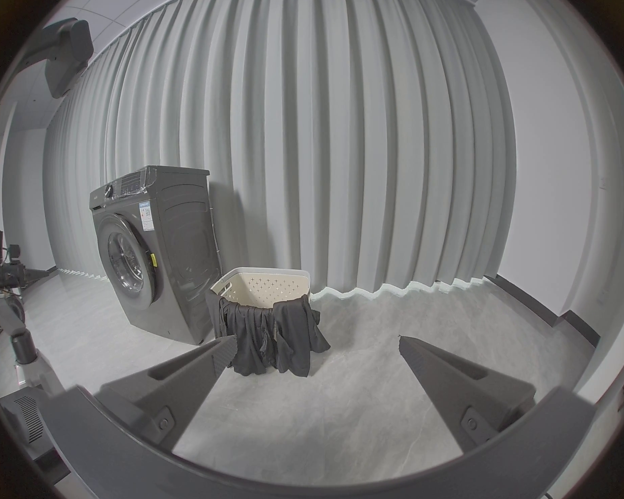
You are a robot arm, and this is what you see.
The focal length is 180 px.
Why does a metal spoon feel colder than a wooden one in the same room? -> Metal conducts heat away from your hand faster than wood does.
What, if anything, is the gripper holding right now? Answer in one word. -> Nothing
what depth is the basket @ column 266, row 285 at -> 821 mm
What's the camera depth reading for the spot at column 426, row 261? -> 1131 mm
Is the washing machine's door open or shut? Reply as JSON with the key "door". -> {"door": "shut"}
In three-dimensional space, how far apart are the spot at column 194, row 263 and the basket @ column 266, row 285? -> 368 mm
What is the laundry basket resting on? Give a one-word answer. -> Floor
